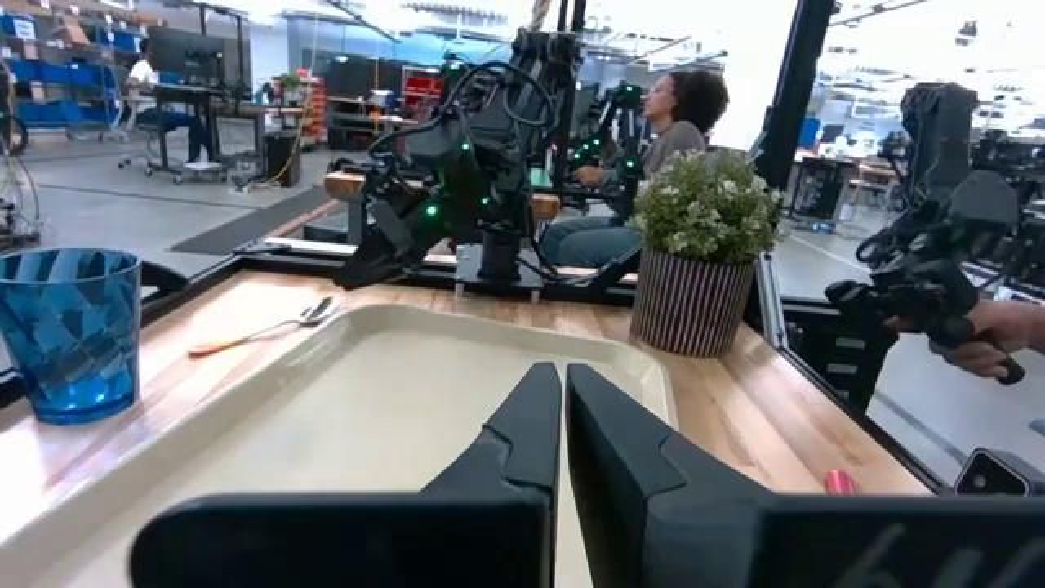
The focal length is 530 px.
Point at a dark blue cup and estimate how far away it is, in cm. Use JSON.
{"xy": [71, 288], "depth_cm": 35.2}
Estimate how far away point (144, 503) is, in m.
0.305
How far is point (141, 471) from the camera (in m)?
0.320
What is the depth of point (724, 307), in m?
0.603
